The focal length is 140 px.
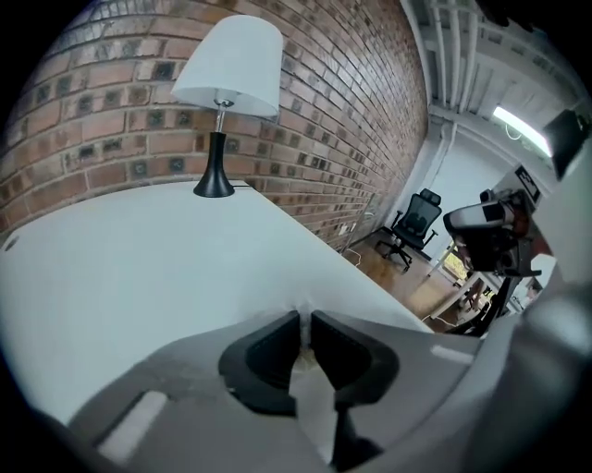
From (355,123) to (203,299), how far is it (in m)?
0.914

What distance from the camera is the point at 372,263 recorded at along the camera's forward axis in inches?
67.26

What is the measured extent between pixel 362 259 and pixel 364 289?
5.603ft

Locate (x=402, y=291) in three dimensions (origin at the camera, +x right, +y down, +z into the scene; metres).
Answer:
(1.230, 0.606, 1.428)

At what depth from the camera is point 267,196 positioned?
534 mm

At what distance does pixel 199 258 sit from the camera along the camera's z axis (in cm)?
13.8

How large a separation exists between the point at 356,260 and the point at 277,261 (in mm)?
1673

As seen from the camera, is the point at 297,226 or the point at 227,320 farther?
the point at 297,226

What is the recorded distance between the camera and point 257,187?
1.578ft

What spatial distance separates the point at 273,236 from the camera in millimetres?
216

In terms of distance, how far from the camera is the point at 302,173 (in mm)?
577

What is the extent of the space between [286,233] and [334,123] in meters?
0.611

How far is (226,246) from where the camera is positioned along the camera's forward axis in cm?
16.7

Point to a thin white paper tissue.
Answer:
[305,337]

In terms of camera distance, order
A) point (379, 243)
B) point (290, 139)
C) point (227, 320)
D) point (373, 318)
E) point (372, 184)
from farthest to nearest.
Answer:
point (379, 243) > point (372, 184) > point (290, 139) > point (373, 318) > point (227, 320)

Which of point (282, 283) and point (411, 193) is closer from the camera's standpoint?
point (282, 283)

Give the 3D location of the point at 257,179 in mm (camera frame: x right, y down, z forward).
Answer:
(-155, -221, 461)

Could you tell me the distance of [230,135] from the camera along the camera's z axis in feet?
1.036
